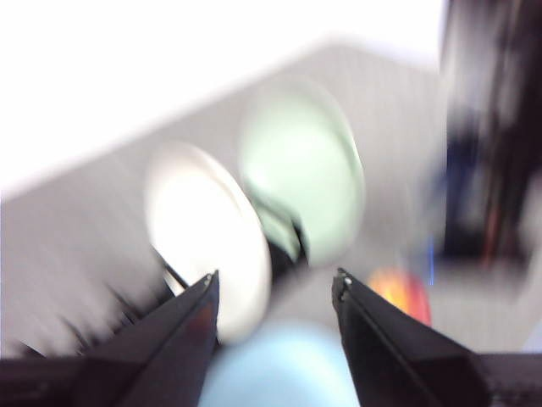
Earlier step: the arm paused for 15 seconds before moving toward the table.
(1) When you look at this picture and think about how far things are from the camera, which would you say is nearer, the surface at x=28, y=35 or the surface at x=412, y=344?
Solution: the surface at x=412, y=344
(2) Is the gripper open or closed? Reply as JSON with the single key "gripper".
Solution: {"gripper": "open"}
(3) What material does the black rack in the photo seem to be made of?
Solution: Plastic or coated metal
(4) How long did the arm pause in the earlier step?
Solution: 15 seconds
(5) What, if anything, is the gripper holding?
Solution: The gripper isn't holding anything.
